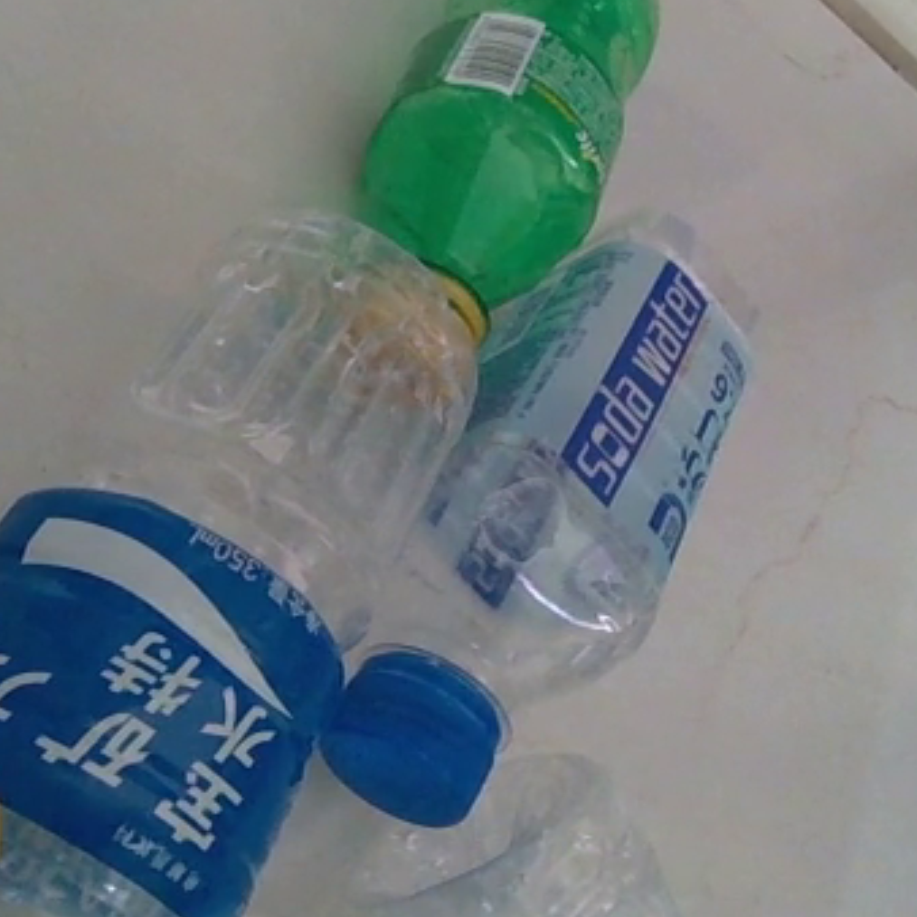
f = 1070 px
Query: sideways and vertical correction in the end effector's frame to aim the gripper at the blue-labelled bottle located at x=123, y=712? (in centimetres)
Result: Left 5.1 centimetres; down 2.5 centimetres.
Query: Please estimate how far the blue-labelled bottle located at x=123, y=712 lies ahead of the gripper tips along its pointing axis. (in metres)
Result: 0.035 metres.
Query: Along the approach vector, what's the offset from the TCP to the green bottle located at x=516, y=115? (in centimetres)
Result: 18.1 centimetres.
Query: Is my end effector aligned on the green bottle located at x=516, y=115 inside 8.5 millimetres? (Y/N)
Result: N.
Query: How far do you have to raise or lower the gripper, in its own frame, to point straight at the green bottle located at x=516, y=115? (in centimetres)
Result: Up 2.1 centimetres.
